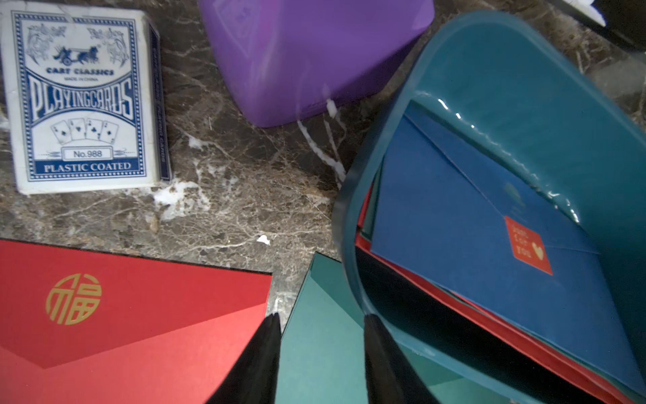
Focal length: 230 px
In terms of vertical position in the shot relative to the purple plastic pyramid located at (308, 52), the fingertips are further down.
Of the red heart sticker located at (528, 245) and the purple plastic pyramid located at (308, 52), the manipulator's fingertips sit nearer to the purple plastic pyramid.
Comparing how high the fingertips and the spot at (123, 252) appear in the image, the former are lower.
